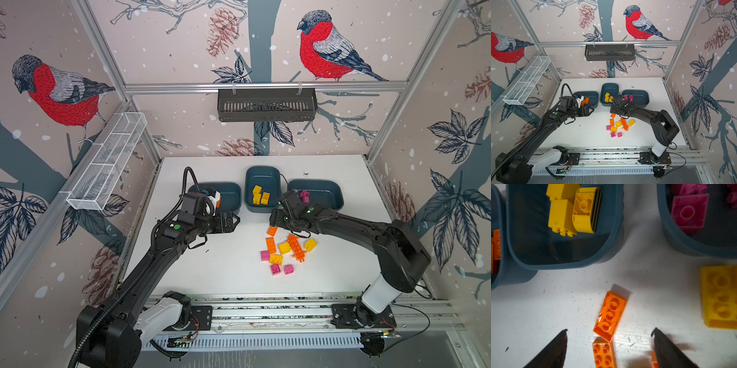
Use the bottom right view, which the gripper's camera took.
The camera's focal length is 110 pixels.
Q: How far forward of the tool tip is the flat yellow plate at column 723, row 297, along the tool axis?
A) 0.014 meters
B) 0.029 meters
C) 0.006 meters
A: B) 0.029 meters
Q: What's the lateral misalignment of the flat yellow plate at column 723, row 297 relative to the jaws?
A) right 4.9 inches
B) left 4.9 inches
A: A) right 4.9 inches
